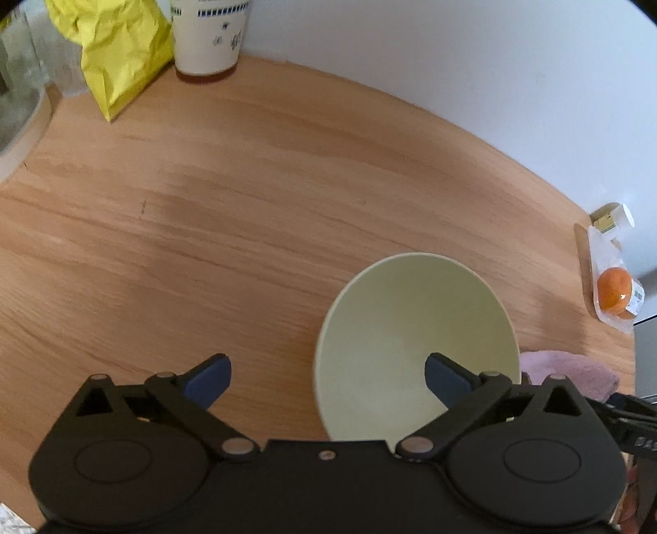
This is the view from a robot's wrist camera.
The white patterned cup at column 209, row 37 lies at a distance from the pale green bowl at column 415, row 336 of about 0.276 meters.
The depth of the pale green bowl at column 415, row 336 is 0.170 meters.
From where the picture was taken, pixel column 95, row 452 is about 0.046 meters away.
Between pixel column 554, row 96 and the white patterned cup at column 209, row 37, the one more in the foreground is the white patterned cup at column 209, row 37.
The camera is separated from pixel column 257, row 222 by 0.200 meters.
Going straight from pixel column 257, row 222 to pixel column 554, row 96 covers 0.333 meters.
From the viewpoint of this photo, pixel column 520, row 187 is 0.301 meters away.
